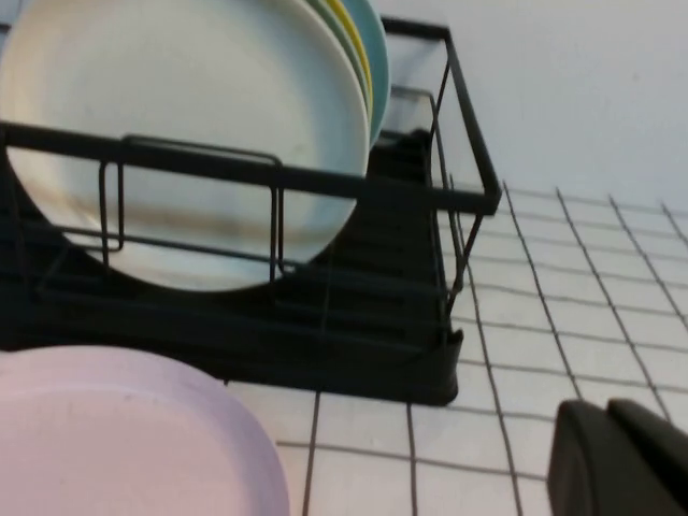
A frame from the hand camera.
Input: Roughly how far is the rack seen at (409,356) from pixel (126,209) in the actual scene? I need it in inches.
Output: Estimated: 6.9 inches.
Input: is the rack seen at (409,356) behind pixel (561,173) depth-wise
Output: No.
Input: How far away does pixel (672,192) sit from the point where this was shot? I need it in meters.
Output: Close to 0.564 meters.
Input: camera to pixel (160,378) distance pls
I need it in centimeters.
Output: 32.2 centimeters or so.
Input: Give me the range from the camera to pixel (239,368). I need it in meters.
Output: Estimated at 0.341 meters.
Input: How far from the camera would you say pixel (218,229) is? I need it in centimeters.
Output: Roughly 36.7 centimeters from the viewpoint.
